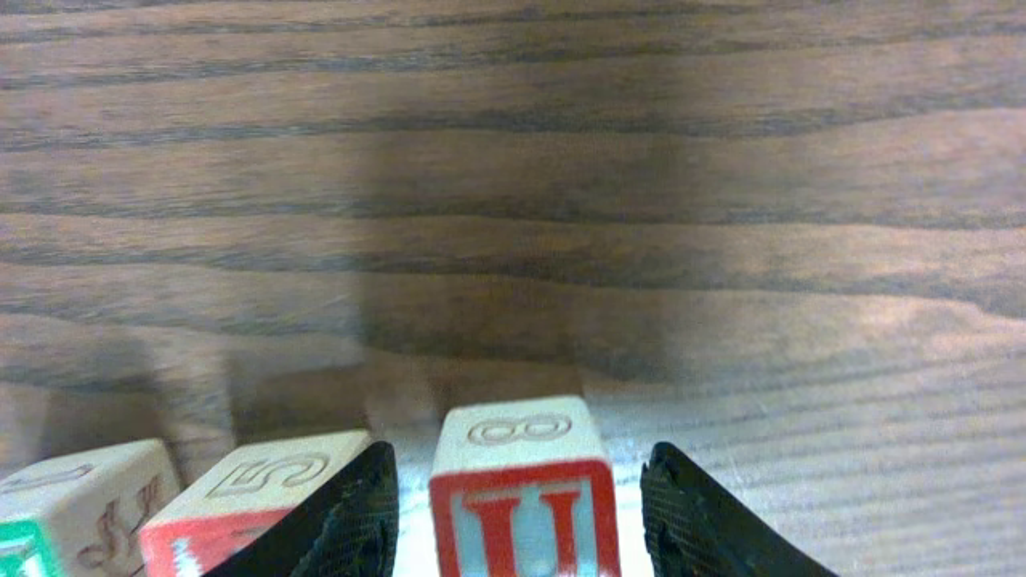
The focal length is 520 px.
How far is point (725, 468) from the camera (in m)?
0.115
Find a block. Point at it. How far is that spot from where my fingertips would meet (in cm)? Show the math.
Where the fingertips would meet: at (511, 473), depth ≈ 9.5 cm
Block: at (521, 473), depth ≈ 8.2 cm
Ahead = object depth - fingertip depth = 8.2 - 9.5 = -1.3 cm
Right of the fingertips ≈ 0.2 cm
Down from the fingertips ≈ -0.5 cm
Total distance = √(ahead² + right² + down²) = √((-1.3)² + 0.2² + (-0.5)²) = 1.4 cm
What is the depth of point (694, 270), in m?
0.110
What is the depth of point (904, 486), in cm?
11.7
